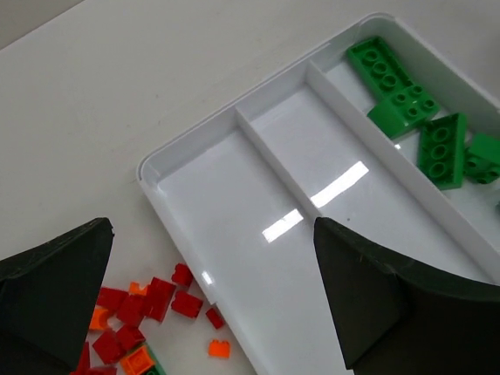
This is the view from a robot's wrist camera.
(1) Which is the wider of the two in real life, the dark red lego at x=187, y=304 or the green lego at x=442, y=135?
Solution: the green lego
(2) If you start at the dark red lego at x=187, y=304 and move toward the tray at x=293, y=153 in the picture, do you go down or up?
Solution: up
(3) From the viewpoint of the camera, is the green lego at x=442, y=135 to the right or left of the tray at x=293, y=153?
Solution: right
